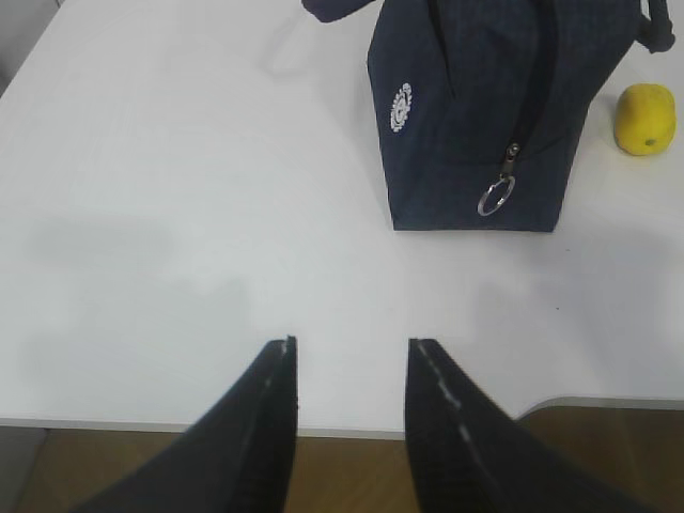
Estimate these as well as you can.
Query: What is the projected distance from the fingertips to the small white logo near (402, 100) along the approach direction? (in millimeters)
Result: 328 mm
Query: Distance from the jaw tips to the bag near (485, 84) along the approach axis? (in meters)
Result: 0.237 m
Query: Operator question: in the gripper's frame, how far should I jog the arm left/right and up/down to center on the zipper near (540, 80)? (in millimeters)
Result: Right by 116 mm, up by 50 mm
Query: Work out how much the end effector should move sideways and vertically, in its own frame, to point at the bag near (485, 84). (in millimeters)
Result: Right by 84 mm, up by 48 mm
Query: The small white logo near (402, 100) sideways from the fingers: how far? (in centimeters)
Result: Right by 4.3 cm
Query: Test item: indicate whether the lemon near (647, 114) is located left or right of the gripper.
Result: Right
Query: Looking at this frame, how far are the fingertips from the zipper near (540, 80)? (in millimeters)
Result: 268 mm
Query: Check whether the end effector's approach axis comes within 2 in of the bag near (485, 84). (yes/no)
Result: No
